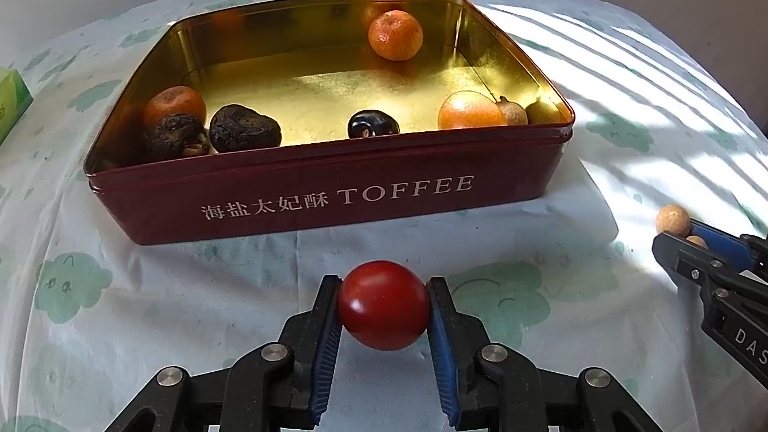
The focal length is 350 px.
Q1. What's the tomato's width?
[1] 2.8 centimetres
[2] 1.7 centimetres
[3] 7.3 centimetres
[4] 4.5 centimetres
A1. 1

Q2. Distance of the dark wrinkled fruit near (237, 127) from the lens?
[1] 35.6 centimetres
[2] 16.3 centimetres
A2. 2

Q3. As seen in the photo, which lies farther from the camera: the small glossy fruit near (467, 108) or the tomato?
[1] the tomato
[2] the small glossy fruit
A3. 2

